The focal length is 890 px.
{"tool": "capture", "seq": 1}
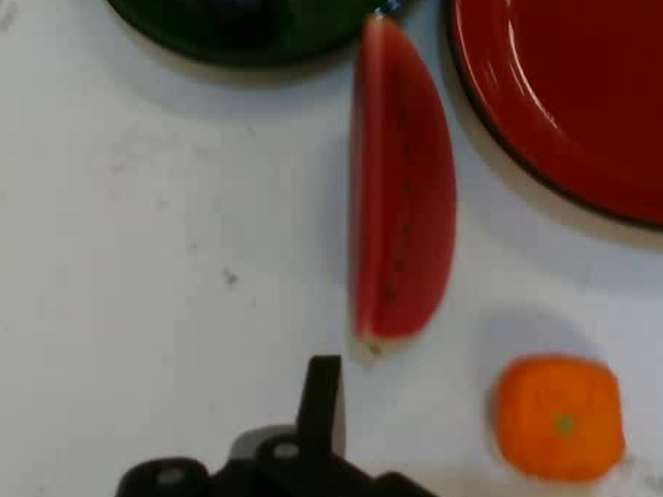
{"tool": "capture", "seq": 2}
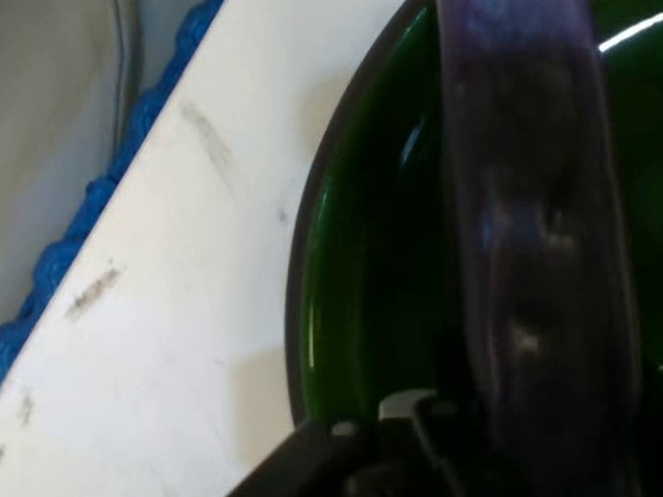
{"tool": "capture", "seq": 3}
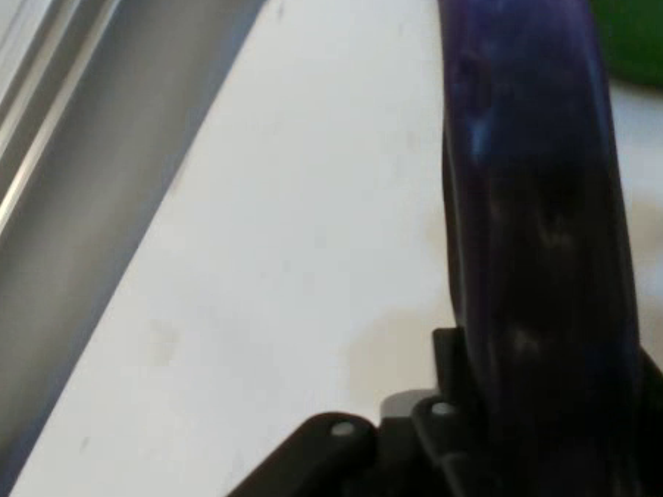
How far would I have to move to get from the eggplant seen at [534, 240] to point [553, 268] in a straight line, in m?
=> 0.006 meters
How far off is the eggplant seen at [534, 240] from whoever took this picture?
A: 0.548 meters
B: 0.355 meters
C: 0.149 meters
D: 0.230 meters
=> C
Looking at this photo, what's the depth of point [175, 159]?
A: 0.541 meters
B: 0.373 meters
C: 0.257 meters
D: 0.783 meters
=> D
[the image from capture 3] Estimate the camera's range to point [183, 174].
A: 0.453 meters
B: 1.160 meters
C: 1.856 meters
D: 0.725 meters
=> A
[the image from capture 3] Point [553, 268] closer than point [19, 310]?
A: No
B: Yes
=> B
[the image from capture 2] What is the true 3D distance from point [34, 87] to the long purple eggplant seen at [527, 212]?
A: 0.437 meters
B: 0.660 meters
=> A
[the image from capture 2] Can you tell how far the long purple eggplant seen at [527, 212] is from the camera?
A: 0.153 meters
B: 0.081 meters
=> A
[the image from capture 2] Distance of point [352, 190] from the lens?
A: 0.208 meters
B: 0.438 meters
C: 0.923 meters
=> A
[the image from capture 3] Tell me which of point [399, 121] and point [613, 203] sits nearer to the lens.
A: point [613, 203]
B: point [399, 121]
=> A
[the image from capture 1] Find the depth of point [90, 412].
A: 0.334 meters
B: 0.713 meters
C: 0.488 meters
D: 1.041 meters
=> C
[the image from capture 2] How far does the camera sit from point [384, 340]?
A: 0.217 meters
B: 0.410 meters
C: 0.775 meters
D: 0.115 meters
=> A
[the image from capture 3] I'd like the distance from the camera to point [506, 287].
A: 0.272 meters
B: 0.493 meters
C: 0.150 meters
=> C
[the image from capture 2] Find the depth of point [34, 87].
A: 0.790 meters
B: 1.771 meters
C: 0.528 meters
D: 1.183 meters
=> C
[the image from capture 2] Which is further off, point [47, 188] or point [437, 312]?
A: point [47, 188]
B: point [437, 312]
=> A
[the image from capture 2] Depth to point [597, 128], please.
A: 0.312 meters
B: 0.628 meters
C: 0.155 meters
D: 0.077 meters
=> C
